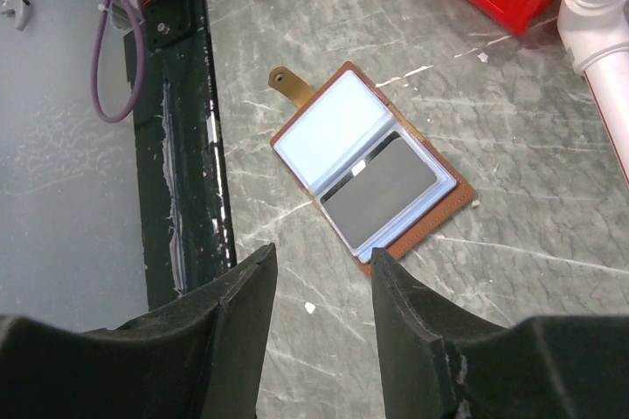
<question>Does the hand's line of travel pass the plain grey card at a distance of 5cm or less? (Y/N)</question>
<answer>N.</answer>
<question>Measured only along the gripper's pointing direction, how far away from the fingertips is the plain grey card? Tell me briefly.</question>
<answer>Something like 12.6cm.</answer>
